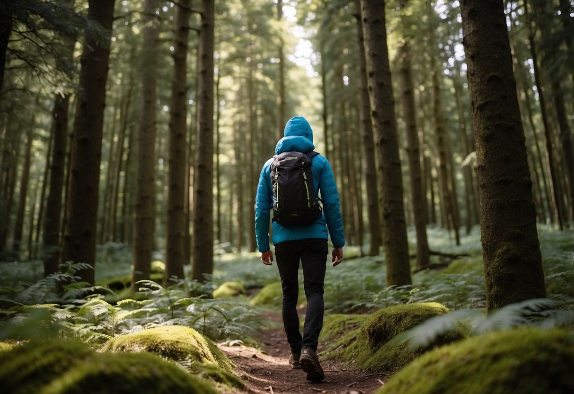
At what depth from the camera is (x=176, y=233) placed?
8.71 m

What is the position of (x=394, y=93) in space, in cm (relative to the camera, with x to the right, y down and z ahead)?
(670, -645, 2338)

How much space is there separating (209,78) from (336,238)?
6.07 m

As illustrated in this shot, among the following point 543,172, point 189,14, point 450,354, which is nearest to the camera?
point 450,354

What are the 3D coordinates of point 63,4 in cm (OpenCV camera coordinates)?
(-284, -245, 477)

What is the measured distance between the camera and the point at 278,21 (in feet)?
58.3

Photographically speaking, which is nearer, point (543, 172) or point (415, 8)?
point (415, 8)

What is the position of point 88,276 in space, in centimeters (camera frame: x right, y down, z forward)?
(-312, 124, 588)

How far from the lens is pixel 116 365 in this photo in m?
1.75

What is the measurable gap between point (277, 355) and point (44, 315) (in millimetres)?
3859

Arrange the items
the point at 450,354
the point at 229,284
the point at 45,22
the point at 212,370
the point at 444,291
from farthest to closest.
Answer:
the point at 229,284
the point at 444,291
the point at 45,22
the point at 212,370
the point at 450,354

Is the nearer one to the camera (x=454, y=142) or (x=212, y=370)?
(x=212, y=370)

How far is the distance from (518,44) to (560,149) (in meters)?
6.98

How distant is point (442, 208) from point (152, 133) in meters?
18.4

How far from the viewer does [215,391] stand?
7.09 feet

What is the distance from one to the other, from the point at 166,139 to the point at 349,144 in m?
13.7

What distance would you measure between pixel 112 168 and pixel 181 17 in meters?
19.8

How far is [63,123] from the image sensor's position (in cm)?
967

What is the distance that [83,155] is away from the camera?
235 inches

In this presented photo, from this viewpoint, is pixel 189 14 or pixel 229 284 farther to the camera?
pixel 229 284

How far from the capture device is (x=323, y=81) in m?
16.5

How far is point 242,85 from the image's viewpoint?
25.6m

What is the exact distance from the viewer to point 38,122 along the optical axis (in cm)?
2244
